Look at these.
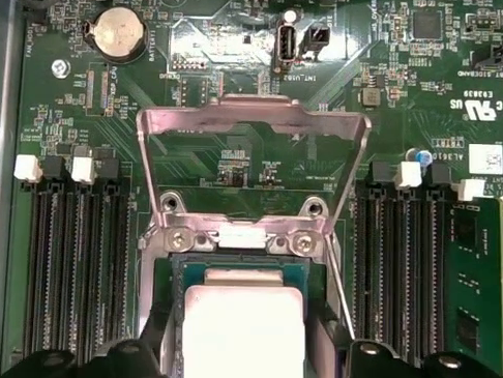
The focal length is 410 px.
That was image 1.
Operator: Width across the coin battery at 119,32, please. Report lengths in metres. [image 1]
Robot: 0.022
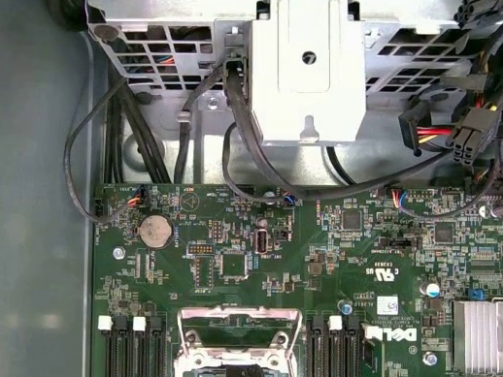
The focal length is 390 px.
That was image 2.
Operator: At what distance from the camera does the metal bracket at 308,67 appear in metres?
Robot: 0.162
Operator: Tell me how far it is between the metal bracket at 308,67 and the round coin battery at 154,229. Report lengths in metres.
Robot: 0.129
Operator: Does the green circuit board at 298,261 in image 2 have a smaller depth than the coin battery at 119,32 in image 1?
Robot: No.
